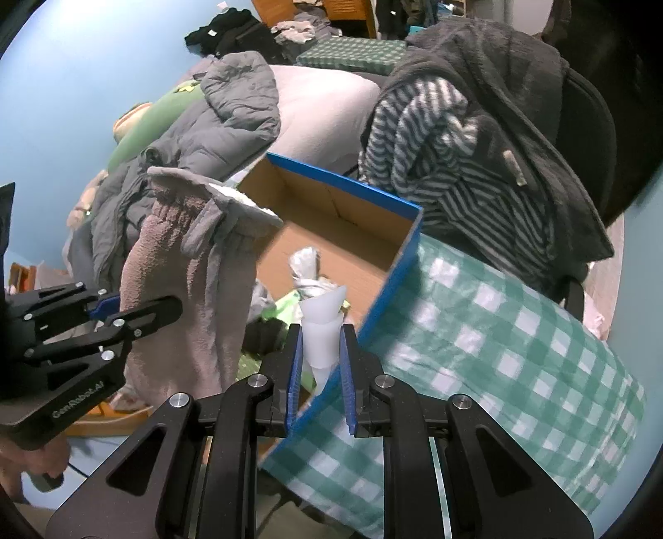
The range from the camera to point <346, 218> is 36 cm.
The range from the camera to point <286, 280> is 37 cm.
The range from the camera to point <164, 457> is 4 cm.
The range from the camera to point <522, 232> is 37 cm.
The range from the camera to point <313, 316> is 12 cm.
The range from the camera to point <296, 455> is 27 cm.
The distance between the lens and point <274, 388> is 8 cm.
